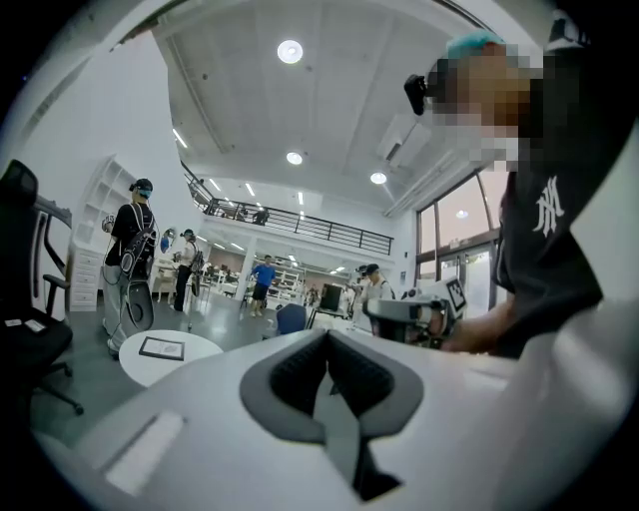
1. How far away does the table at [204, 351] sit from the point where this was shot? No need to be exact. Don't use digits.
Fifty-five centimetres
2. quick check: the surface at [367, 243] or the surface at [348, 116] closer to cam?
The surface at [348, 116]
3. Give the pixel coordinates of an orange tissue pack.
No orange tissue pack in view
